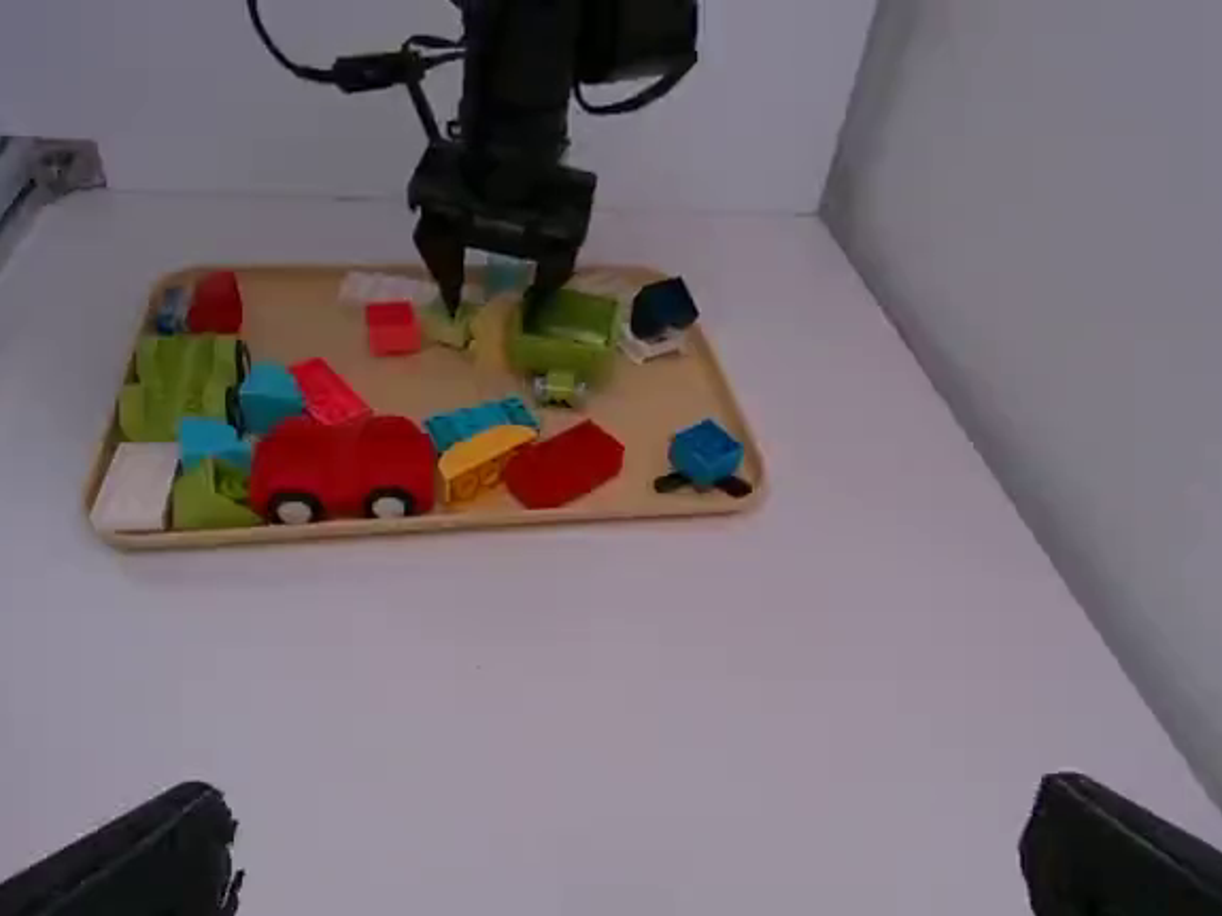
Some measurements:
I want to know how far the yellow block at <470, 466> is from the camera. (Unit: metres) ~0.451 metres
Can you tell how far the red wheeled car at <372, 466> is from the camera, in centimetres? ~44.3 centimetres
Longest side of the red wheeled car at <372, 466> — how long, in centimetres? ~9.3 centimetres
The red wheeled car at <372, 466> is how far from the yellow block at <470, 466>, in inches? ~2.0 inches
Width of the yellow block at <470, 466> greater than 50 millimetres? no
